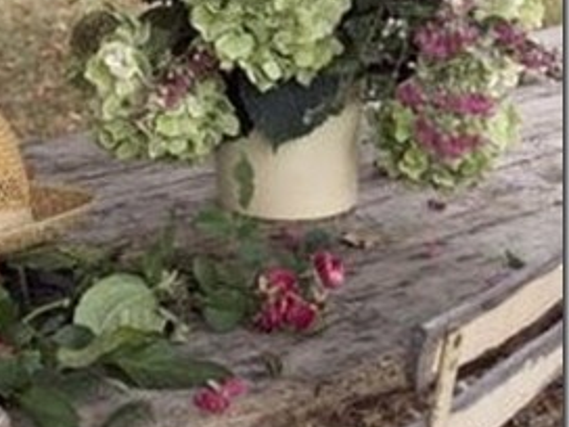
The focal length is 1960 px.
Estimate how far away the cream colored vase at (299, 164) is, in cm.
144.1
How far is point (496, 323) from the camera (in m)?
1.085
